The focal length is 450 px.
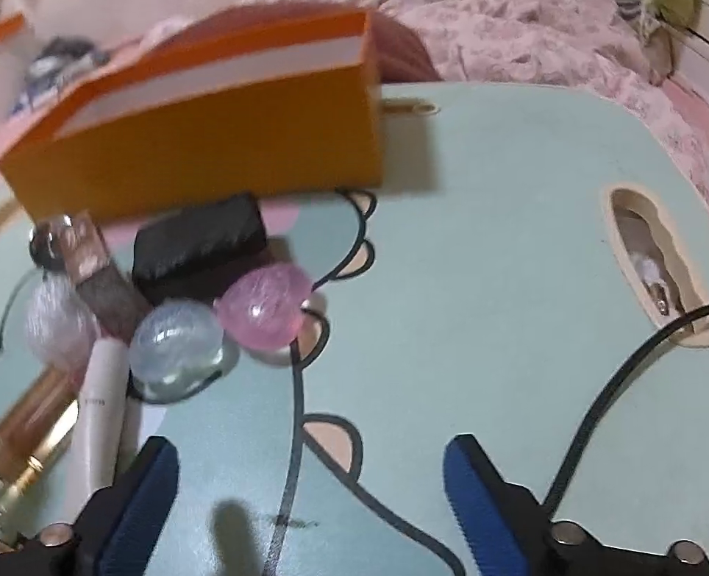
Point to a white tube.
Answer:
[102, 412]

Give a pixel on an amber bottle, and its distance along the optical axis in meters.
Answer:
(25,456), 0.130 meters

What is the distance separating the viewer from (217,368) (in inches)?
6.38

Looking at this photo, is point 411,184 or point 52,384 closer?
point 52,384

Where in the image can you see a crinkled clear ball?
(62,324)

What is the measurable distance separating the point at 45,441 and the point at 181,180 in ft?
0.498

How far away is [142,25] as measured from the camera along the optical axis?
123.3cm

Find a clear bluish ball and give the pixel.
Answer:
[176, 349]

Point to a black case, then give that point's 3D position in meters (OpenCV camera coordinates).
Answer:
(201, 250), at (-0.060, -0.015, 0.172)

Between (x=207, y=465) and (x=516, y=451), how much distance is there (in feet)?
0.323

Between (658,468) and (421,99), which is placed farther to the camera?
(421,99)

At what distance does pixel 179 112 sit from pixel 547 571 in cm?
22.5

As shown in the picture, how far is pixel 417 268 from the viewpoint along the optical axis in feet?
0.608

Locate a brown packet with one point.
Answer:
(102, 279)

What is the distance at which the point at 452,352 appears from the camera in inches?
6.06

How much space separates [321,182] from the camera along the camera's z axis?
229 millimetres

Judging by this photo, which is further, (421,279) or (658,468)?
(421,279)

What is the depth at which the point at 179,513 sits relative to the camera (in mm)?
122

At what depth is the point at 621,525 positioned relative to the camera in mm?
102

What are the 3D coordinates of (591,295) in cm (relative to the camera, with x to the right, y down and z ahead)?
(9.4, 0.1, 16.2)

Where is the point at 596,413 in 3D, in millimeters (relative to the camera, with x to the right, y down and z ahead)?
(79, 39, 128)

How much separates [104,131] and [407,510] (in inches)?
8.84

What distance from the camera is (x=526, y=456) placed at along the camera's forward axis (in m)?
0.123
